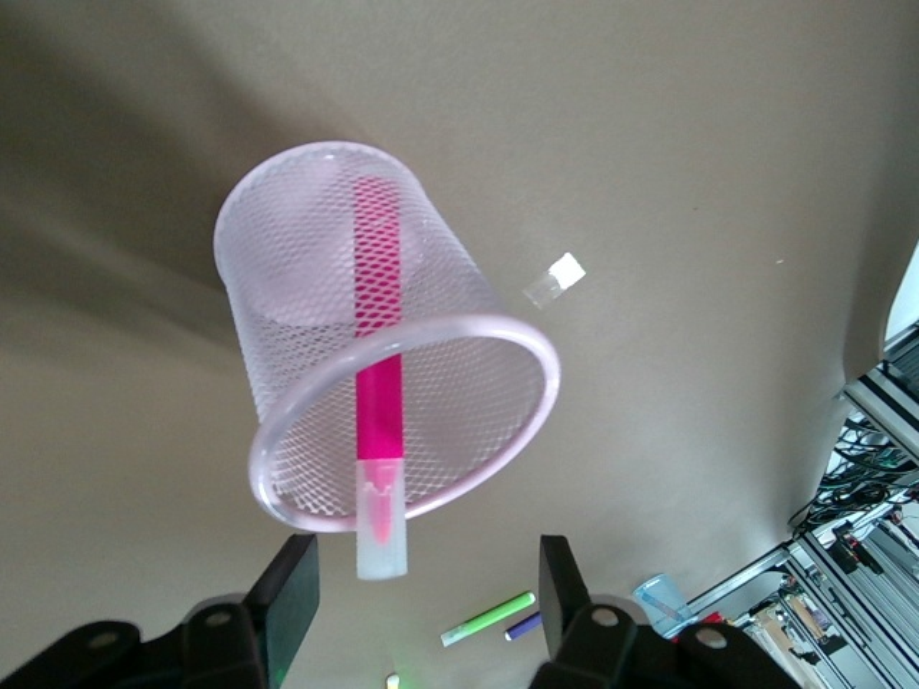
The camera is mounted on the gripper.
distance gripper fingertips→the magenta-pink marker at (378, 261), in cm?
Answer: The magenta-pink marker at (378, 261) is 8.8 centimeters away.
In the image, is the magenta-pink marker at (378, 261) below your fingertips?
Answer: No.
